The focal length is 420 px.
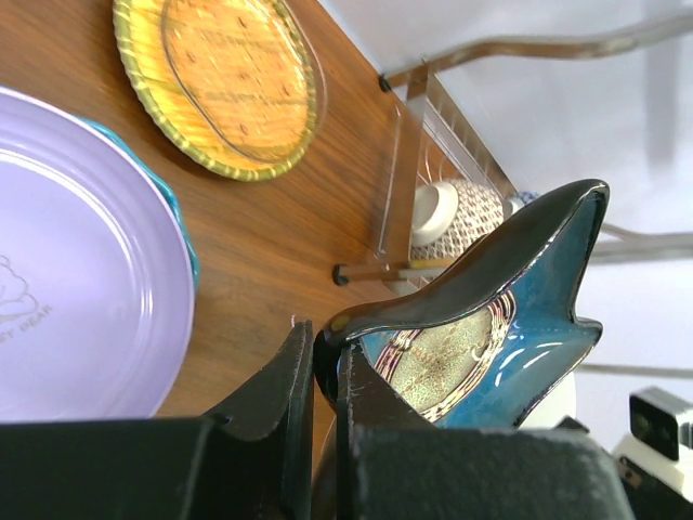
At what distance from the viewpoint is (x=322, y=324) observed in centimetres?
41.9

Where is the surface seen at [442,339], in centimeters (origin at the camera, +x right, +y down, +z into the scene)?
(3.8, 3.3, 18.1)

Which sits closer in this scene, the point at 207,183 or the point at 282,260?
the point at 207,183

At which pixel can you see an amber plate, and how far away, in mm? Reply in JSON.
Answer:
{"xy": [222, 81], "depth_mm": 329}

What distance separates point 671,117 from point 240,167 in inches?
21.47

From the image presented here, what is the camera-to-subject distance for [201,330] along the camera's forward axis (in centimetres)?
31.5

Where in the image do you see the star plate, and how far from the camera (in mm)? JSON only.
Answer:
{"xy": [487, 325], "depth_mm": 206}

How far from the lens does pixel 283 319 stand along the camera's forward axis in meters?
0.378

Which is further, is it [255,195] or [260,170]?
[255,195]

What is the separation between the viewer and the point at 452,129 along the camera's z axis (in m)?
0.588

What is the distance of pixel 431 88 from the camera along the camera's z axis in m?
0.530

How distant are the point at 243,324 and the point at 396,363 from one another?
21.3 centimetres

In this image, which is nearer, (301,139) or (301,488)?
(301,488)

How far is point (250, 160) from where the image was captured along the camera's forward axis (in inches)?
13.19

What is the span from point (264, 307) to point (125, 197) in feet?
0.481

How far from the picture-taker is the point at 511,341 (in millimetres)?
224

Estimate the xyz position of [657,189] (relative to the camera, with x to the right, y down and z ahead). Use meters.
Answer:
(0.492, -0.120, 0.674)

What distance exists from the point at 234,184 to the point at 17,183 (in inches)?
6.04

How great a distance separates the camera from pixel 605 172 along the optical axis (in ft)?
2.149
